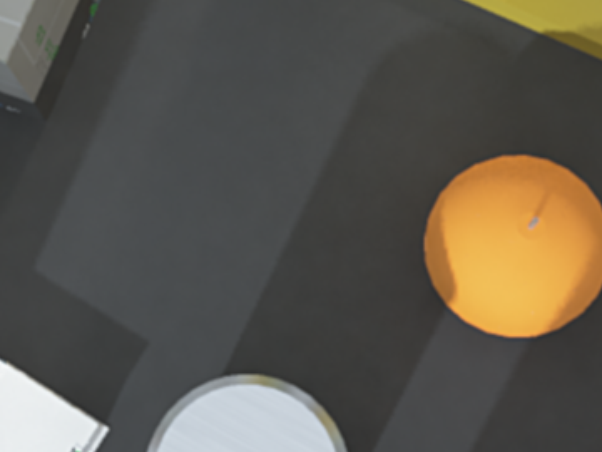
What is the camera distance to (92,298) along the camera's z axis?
0.53 metres

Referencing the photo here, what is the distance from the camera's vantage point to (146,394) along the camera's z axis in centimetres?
52.0

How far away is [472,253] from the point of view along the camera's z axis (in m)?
0.47

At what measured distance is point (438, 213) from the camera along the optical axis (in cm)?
48.6

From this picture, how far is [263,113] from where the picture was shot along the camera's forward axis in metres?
0.55
